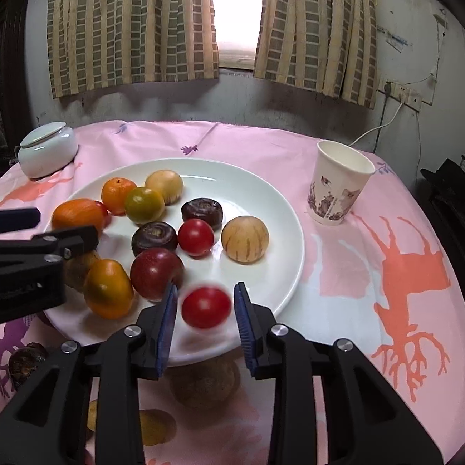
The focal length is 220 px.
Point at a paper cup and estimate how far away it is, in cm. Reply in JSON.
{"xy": [339, 182], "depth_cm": 18.9}
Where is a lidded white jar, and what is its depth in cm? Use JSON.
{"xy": [45, 148], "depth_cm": 30.5}
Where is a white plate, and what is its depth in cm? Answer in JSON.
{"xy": [285, 222], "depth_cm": 20.3}
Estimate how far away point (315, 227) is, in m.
0.230
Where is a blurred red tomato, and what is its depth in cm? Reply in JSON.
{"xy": [206, 308], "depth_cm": 12.0}
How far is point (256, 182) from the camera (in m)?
0.247
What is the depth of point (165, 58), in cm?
64.4
